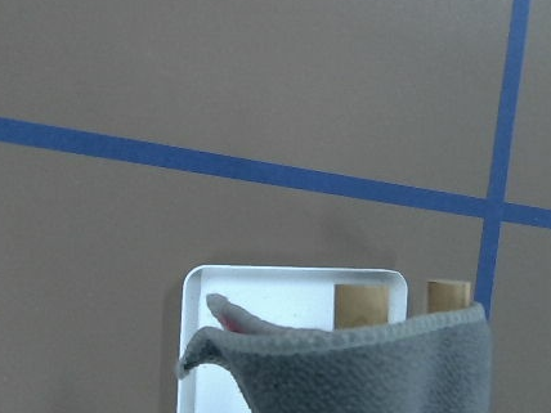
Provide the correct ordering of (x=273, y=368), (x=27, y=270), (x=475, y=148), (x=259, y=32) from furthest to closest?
(x=475, y=148) → (x=259, y=32) → (x=27, y=270) → (x=273, y=368)

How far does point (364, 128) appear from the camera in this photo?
0.944 ft

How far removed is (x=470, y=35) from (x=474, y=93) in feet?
0.096

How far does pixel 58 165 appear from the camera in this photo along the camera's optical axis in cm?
25.8

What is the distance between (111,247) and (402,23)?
0.568 feet

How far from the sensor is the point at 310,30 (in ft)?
0.929

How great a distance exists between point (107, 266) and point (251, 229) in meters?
0.064

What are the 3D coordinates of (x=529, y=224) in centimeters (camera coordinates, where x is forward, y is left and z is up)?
(30.6, -13.3, -0.9)

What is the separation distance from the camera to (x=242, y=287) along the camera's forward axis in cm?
27.2

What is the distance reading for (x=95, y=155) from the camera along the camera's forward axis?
0.261 meters

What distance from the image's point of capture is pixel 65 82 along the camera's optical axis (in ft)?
0.852

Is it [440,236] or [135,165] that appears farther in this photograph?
[440,236]

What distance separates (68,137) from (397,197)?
0.497ft

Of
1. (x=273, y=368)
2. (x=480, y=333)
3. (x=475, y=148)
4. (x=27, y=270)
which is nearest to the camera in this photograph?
(x=273, y=368)

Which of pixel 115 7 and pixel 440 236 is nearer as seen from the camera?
pixel 115 7

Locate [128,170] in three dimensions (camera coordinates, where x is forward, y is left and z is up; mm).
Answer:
(264, 63, 15)

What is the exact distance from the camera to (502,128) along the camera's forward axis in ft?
0.998

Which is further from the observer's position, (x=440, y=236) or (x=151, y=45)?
(x=440, y=236)

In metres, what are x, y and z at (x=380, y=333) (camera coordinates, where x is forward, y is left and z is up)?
(0.121, -0.021, -0.026)

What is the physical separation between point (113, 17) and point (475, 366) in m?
0.209

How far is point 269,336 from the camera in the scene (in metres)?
0.129

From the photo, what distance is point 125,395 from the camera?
26.1cm

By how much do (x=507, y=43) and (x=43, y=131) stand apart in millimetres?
228
